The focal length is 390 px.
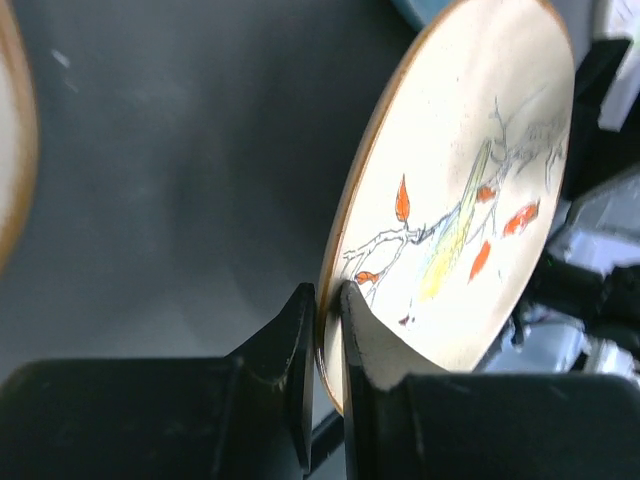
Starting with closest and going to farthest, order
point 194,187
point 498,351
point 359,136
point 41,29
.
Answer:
point 41,29, point 194,187, point 359,136, point 498,351

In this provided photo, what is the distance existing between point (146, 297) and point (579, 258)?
661mm

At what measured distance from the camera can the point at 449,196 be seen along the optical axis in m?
0.182

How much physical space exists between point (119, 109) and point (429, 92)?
3.94 inches

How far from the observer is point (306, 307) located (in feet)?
0.380

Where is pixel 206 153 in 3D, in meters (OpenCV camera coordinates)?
(-0.042, -0.031, 0.139)

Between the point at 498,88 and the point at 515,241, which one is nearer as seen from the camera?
the point at 498,88

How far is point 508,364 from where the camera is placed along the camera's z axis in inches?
21.11

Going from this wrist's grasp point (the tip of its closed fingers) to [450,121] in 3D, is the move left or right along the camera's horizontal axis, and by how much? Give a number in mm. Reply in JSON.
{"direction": "right", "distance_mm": 49}

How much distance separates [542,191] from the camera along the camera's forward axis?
0.797 feet

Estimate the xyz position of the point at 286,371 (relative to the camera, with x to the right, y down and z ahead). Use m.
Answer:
(-0.007, 0.023, 0.068)

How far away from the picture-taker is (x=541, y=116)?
20.8cm

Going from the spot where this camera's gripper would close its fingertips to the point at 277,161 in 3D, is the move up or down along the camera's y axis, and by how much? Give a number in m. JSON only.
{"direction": "up", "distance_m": 0.052}

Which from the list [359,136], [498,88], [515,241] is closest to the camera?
[498,88]

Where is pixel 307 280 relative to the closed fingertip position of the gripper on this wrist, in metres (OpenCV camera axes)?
(-0.010, 0.001, 0.051)

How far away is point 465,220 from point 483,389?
0.597ft

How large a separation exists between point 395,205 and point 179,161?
0.080m

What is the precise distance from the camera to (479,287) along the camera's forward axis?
23.9 cm

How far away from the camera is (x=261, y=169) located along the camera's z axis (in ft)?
0.519

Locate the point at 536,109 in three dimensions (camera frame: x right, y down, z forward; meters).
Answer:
(0.110, -0.068, 0.201)

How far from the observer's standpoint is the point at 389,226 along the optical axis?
152 mm

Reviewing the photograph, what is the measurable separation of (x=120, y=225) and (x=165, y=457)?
0.113 meters

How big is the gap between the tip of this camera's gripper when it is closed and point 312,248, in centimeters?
4.8

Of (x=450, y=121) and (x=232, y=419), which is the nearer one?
(x=232, y=419)

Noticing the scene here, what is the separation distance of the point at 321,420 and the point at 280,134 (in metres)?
0.186

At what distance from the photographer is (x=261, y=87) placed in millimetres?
146
